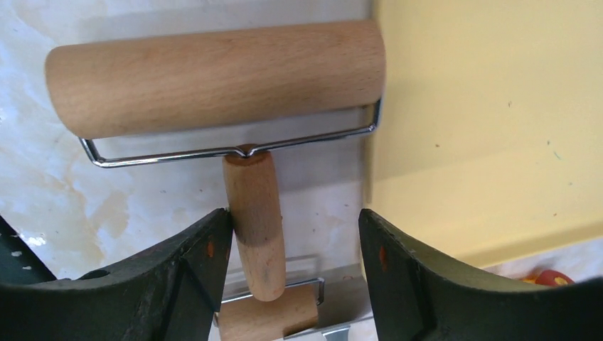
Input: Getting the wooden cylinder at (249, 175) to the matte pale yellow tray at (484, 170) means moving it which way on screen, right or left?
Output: Right.
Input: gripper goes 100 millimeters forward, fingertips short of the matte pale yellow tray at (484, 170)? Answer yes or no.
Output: No.
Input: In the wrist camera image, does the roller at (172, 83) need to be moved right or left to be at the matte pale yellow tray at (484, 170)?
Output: Right.
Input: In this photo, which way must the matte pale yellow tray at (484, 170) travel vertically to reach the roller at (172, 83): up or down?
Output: Up.
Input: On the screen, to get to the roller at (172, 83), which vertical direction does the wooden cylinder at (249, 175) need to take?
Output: Up.
